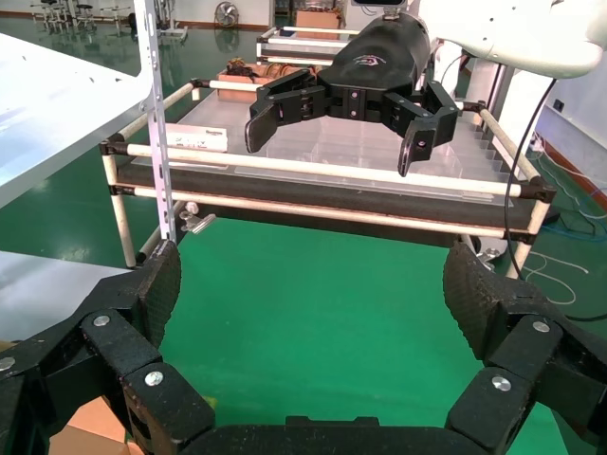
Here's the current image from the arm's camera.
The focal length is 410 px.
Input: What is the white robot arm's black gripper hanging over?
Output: It is hanging over the rack made of pale tubes with dark joints.
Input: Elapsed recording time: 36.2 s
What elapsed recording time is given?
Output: The elapsed recording time is 36.2 s.
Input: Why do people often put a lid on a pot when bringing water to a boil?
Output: A lid keeps heat in, so the water boils sooner.
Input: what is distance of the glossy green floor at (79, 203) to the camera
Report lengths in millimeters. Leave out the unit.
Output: 2367
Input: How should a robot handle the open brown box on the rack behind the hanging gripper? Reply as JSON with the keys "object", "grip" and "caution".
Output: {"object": "open brown box", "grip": "hold it by opposite sides and keep it upright", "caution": "move the hanging gripper clear first and avoid spilling what is inside"}
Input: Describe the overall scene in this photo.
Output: The view looks out between two black gripper fingers over a bright green surface in an indoor workspace. Beyond it is a rack made of pale tubes with dark joints, and a second black gripper on a white arm hangs above it. The floor is green, and there is a fan standing in the background.
